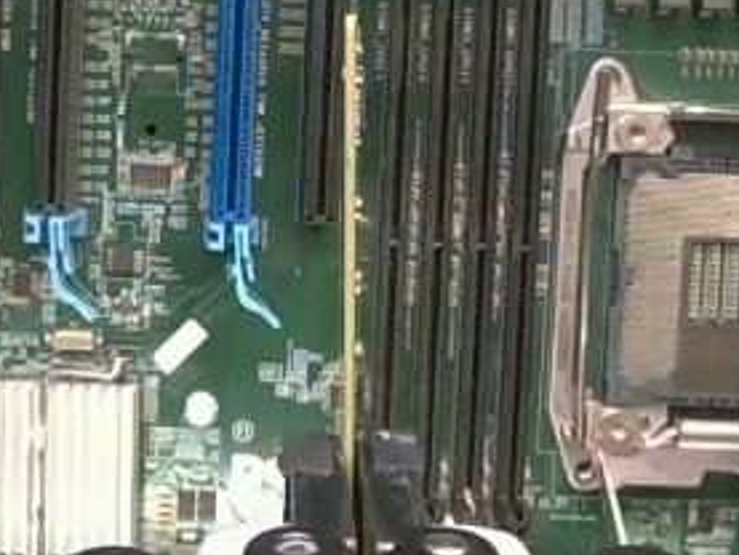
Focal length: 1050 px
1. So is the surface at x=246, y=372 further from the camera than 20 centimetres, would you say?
yep
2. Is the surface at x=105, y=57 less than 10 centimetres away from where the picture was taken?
nope
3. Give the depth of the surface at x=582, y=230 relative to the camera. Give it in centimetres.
25.1 centimetres
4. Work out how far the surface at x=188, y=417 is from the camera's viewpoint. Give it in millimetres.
253 millimetres
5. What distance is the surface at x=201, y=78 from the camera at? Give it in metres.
0.241 metres
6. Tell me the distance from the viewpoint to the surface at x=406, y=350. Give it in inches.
9.9 inches
